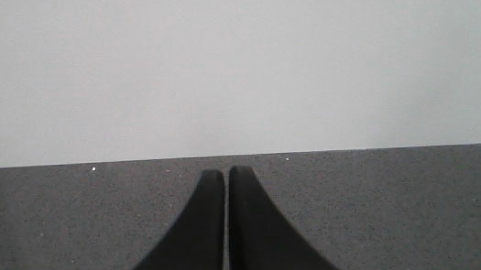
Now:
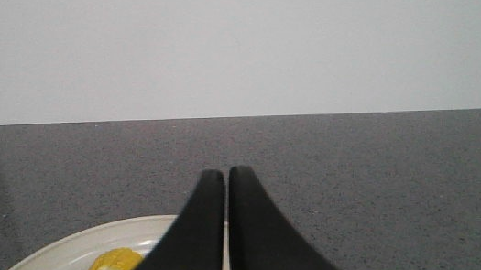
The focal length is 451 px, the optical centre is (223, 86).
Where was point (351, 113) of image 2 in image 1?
[334, 150]
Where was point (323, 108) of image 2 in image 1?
[308, 146]
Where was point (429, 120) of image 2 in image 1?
[405, 161]
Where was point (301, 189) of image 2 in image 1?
hidden
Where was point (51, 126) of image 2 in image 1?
[51, 169]
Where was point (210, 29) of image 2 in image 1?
[201, 77]
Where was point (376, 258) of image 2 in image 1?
out of view
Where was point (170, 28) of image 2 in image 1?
[163, 76]
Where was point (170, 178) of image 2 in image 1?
hidden
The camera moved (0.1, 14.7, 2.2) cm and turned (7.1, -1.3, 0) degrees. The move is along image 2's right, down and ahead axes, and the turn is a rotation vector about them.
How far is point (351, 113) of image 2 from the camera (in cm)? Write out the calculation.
Same point in image 1: (334, 150)
Lens distortion: small
Corrected for the turn = (334, 150) rotated by (-7.1, 1.3, 0) degrees = (348, 209)
Shift in y = 209 - 113 = 96 px
Pixels from centre = 209 - 86 = 123 px
Depth = (focal length * move down - pixels from centre * move ahead) / shift = (451 * 14.7 - 123 * 2.2) / 96 = (6629.7 - 270.6) / 96 = 6359.1 / 96 = 66.2 cm
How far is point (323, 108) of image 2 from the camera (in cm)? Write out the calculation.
Same point in image 1: (308, 146)
Lens distortion: small
Corrected for the turn = (308, 146) rotated by (-7.1, 1.3, 0) degrees = (321, 205)
Shift in y = 205 - 108 = 97 px
Pixels from centre = 205 - 86 = 119 px
Depth = (focal length * move down - pixels from centre * move ahead) / shift = (451 * 14.7 - 119 * 2.2) / 97 = (6629.7 - 261.8) / 97 = 6367.9 / 97 = 65.6 cm
